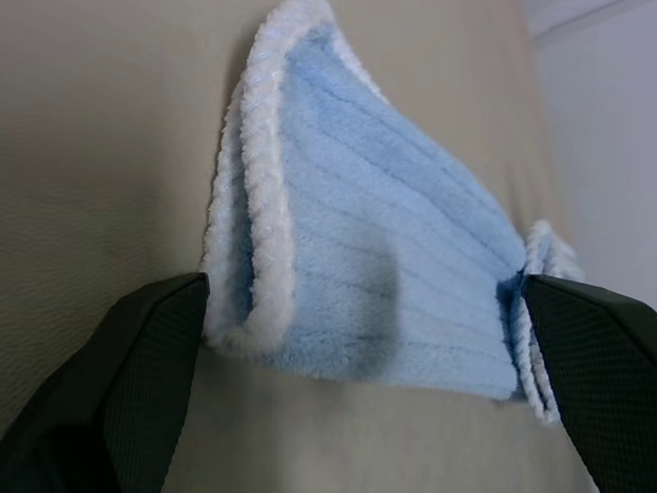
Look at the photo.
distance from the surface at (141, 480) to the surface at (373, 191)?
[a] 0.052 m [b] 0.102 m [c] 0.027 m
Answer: [b]
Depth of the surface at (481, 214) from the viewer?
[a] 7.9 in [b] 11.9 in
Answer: [a]
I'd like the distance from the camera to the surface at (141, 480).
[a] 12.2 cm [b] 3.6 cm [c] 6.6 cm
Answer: [c]
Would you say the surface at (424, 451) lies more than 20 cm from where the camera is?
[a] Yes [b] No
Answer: [b]
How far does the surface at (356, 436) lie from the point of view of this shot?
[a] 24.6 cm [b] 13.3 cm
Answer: [b]
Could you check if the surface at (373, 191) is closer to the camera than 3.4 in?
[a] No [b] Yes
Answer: [a]
